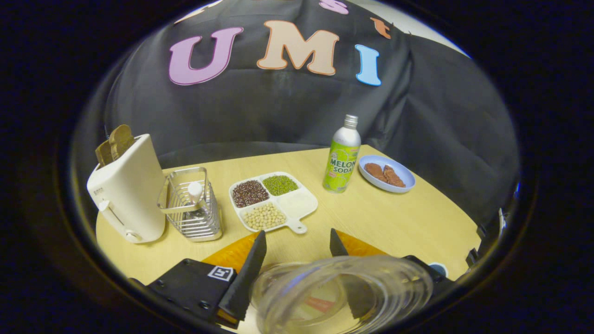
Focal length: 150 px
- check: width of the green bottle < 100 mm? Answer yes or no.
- Yes
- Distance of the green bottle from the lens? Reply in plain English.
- It's 268 mm away.
